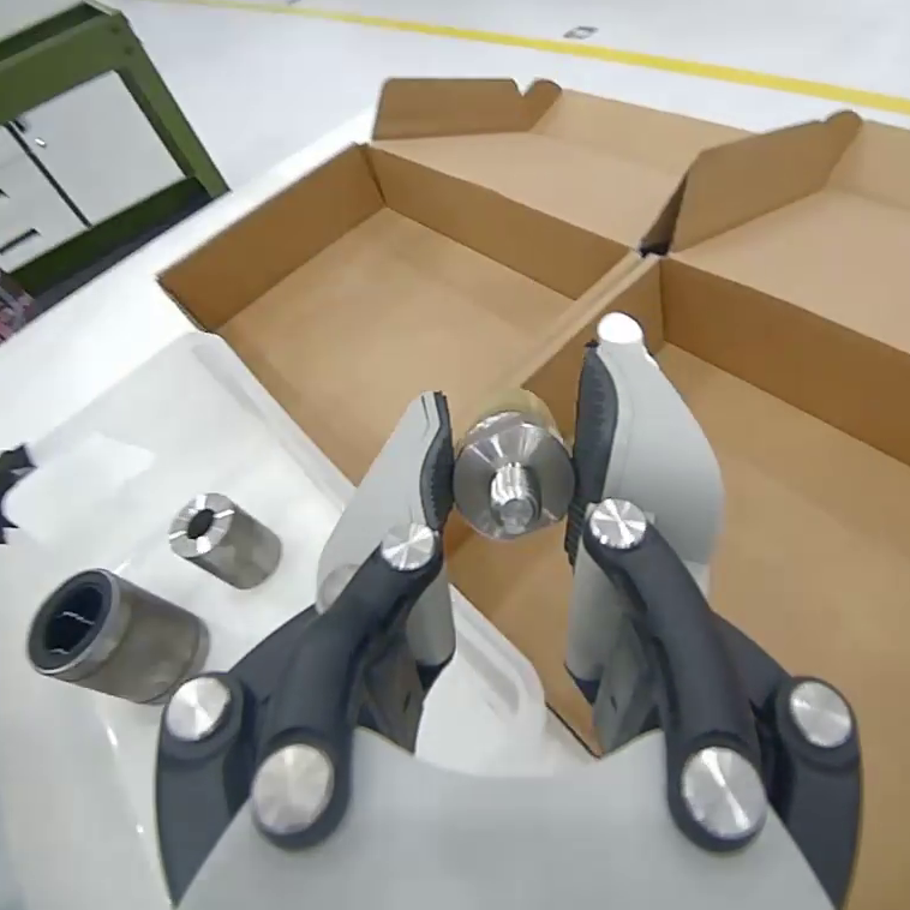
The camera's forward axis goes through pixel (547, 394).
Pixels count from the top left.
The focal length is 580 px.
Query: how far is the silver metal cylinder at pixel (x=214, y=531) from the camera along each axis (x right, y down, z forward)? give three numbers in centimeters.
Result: (-16.6, 7.5, 30.2)
